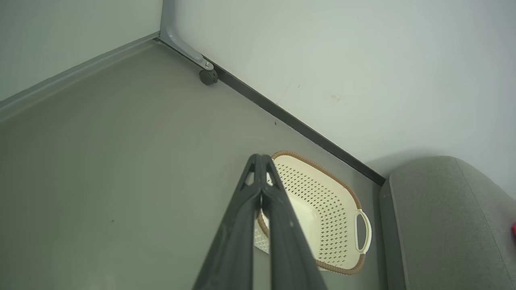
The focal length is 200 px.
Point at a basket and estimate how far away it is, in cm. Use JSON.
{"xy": [325, 202], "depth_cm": 60.7}
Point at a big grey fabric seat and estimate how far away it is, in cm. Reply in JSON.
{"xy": [448, 210], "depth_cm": 52.2}
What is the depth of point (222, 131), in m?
0.648
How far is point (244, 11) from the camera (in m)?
0.590
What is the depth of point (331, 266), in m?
0.413
